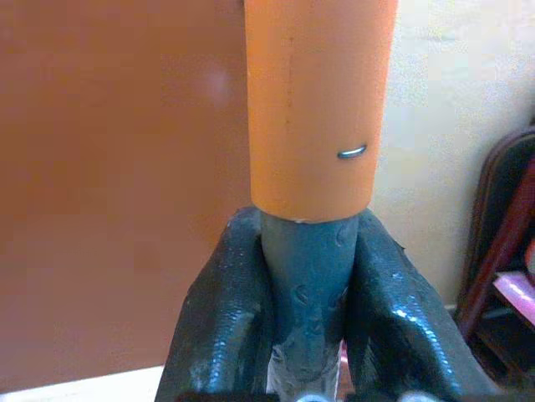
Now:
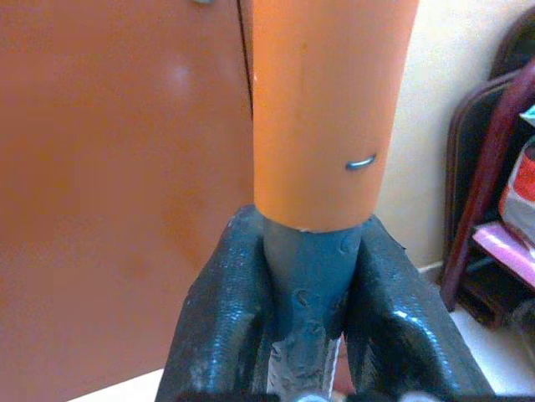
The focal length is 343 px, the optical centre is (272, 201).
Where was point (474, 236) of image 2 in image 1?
[495, 283]
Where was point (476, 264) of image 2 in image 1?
[494, 312]
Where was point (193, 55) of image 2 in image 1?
[237, 62]
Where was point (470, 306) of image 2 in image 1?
[480, 354]
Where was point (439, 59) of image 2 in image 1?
[480, 97]
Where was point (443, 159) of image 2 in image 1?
[471, 199]
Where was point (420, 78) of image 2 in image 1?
[458, 114]
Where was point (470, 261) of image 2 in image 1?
[487, 308]
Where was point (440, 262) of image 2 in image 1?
[454, 305]
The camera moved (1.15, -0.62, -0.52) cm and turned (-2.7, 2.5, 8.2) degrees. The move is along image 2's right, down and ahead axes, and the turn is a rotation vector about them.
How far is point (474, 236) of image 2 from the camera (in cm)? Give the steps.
Same point in image 1: (495, 283)
Lens distortion: small
Without the rotation = (495, 283) rotated by (2.7, -2.5, -8.2) degrees = (481, 234)
Shift in x = 481 − 474 = 7 px, too small to triangulate
Estimated depth ≈ 81.1 cm
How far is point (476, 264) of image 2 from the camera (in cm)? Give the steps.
Same point in image 1: (494, 312)
Lens distortion: small
Without the rotation = (494, 312) rotated by (2.7, -2.5, -8.2) degrees = (483, 261)
Shift in x = 483 − 476 = 7 px, too small to triangulate
Estimated depth ≈ 87.5 cm
